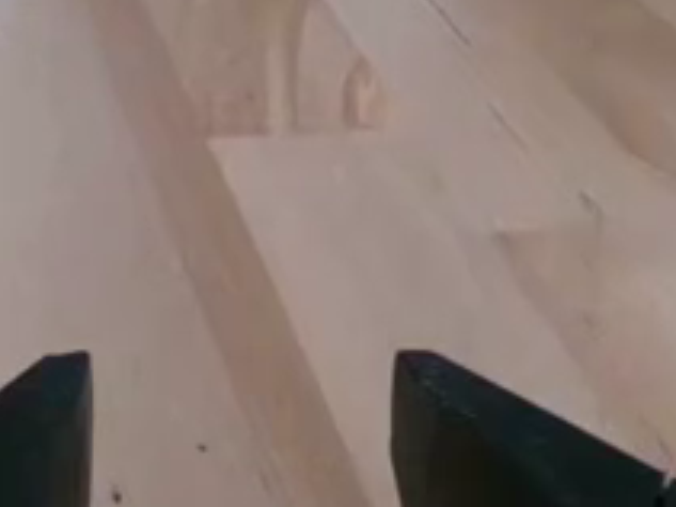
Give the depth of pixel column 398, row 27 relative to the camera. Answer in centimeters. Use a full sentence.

Pixel column 398, row 27 has a depth from the camera of 25.9cm.

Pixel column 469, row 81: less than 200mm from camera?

No

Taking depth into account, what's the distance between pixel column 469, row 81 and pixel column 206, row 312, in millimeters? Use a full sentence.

distance from pixel column 469, row 81 to pixel column 206, row 312 is roughly 102mm

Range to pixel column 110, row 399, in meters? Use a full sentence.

Relative to the camera, pixel column 110, row 399 sits at a depth of 0.156m.

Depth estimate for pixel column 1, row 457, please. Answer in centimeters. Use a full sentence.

Along the camera's viewing axis, pixel column 1, row 457 is 7.7cm out.

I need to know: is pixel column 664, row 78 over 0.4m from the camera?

No

